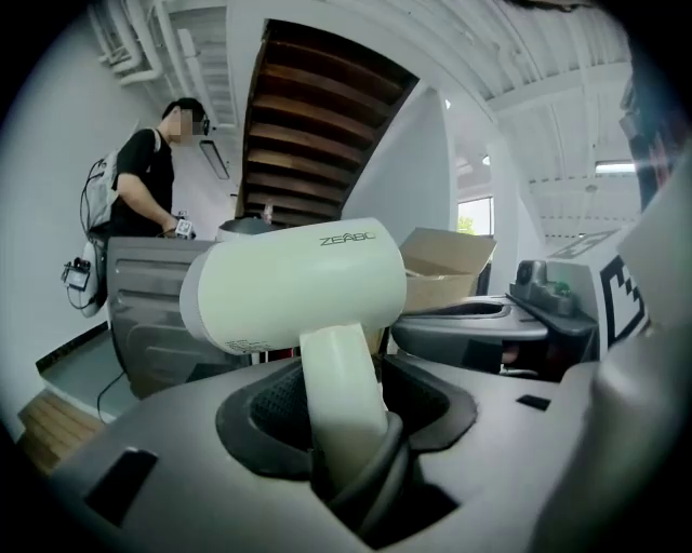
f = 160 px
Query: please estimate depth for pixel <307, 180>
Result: 173.0 cm
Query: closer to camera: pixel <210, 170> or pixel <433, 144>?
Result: pixel <433, 144>
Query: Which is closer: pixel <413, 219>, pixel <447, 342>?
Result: pixel <447, 342>
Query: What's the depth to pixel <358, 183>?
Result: 197.2 cm
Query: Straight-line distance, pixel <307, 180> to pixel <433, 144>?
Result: 137.1 cm
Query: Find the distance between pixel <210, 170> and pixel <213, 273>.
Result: 361.9 cm
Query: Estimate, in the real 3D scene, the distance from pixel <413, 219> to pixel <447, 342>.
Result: 121.5 cm
